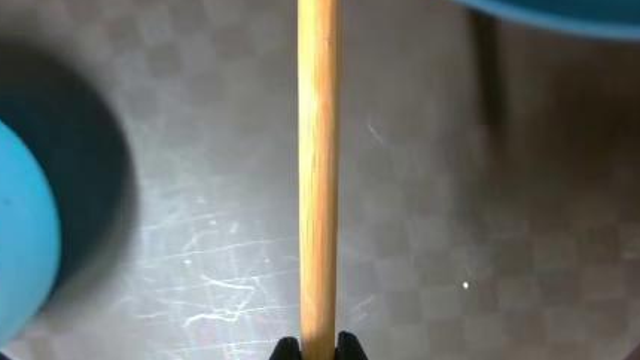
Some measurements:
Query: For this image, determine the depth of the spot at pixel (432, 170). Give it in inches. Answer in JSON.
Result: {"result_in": 6.2}
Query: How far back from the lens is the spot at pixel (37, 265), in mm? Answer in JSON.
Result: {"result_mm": 166}
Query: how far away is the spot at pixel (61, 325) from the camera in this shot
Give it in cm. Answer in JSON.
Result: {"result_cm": 19.2}
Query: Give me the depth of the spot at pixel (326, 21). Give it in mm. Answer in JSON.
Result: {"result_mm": 77}
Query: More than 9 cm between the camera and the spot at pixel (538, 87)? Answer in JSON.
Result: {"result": true}
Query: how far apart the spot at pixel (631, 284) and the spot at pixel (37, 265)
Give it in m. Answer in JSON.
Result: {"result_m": 0.198}
